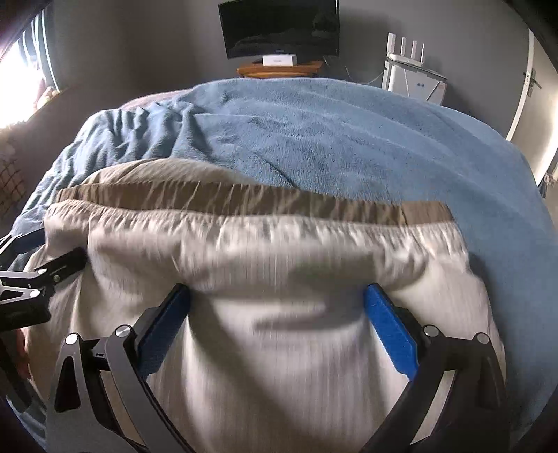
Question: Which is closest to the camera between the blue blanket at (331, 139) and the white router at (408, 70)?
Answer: blue blanket

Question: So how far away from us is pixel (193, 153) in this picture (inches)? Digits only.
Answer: 12.6

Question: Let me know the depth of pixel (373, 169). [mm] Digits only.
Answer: 273

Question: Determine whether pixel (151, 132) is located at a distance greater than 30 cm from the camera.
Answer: yep

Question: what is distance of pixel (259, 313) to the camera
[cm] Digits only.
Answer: 10.3

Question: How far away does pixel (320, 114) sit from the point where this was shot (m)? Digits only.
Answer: 0.331

